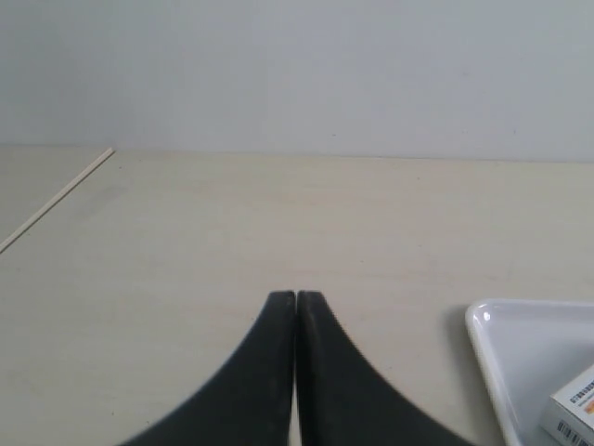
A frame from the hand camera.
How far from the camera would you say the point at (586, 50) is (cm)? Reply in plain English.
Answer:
The camera is separated from the point at (586, 50) by 58.3 cm.
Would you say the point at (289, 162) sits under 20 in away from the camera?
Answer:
No.
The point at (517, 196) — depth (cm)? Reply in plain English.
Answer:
Relative to the camera, the point at (517, 196) sits at a depth of 58.1 cm.
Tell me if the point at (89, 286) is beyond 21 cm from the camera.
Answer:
Yes.
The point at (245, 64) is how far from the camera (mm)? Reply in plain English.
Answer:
Seen from the camera, the point at (245, 64) lies at a depth of 635 mm.
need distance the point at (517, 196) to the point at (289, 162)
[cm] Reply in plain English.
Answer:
The direct distance between the point at (517, 196) and the point at (289, 162) works out to 31.3 cm.
